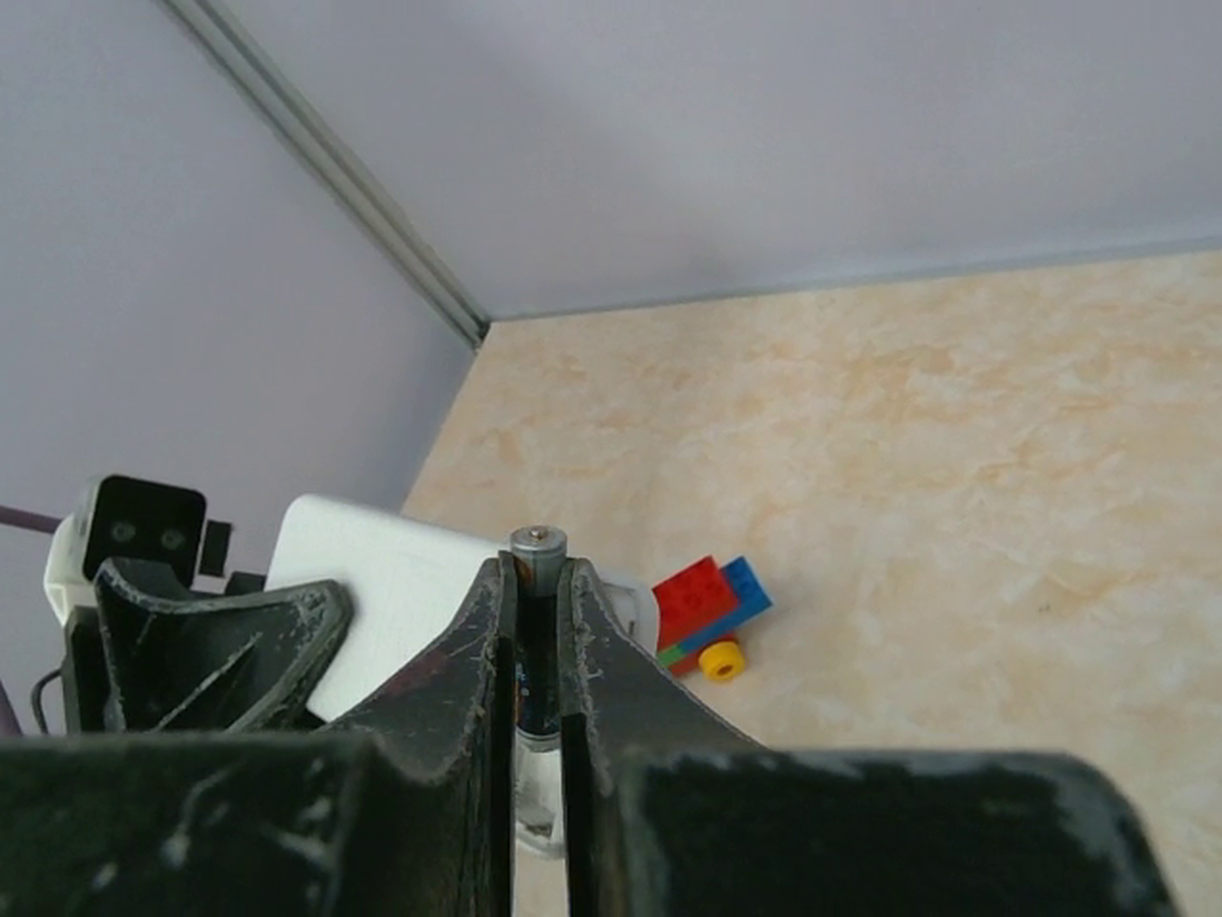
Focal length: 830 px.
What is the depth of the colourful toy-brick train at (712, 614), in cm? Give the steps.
Real span ≈ 7.9 cm
Edge pixels: (712, 558), (712, 679)
Span in the image = 679 − 558 = 121 px
Distance from the camera = focal length × real span / span in the image = 830 × 7.9 / 121 = 54.2 cm
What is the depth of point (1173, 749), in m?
0.40
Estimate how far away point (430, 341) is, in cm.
90.0
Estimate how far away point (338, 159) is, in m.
0.77
